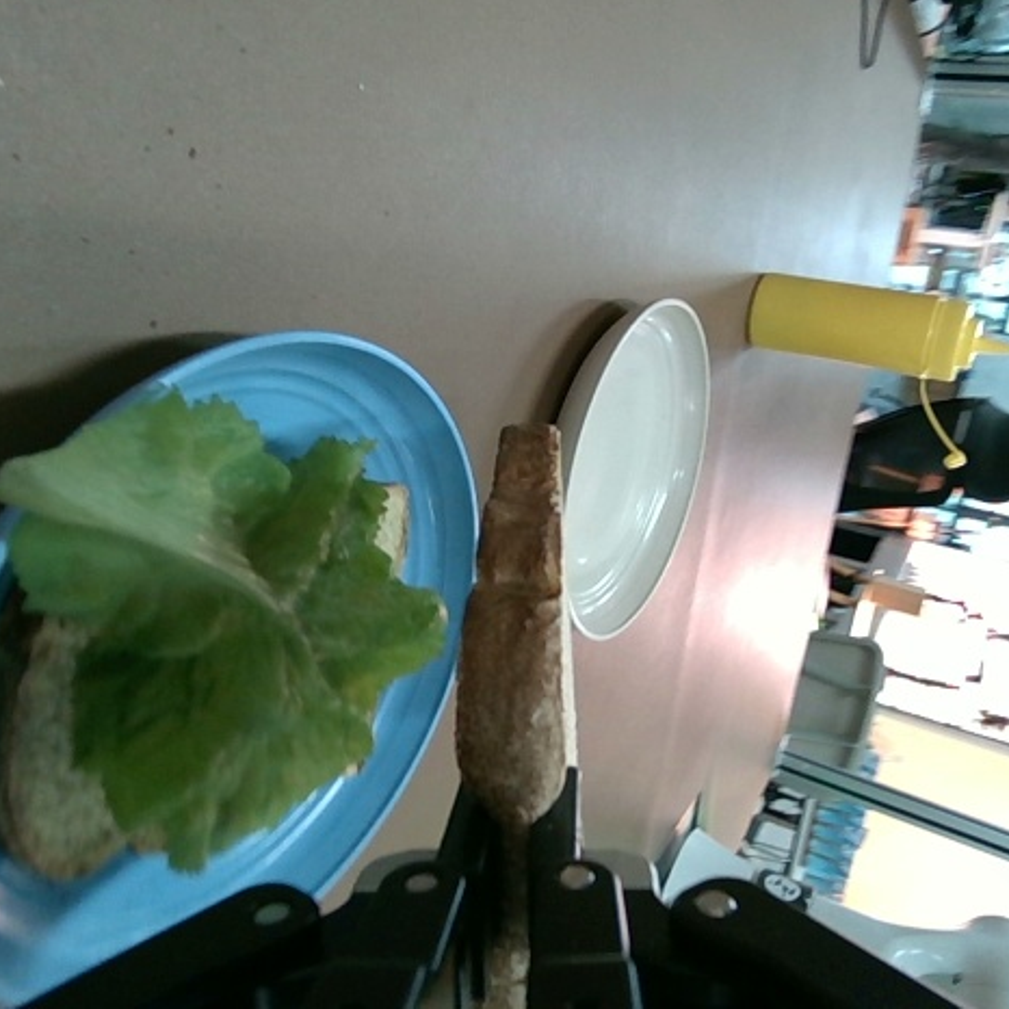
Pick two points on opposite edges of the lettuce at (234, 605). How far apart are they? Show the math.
Real size ≈ 9.8 cm
Edge pixels: (77, 675), (374, 544)
Apparent size = √((374 − 77)² + (675 − 544)²) = 325 px
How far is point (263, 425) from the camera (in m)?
0.255
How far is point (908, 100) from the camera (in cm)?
117.5
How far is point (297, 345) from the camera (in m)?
0.231
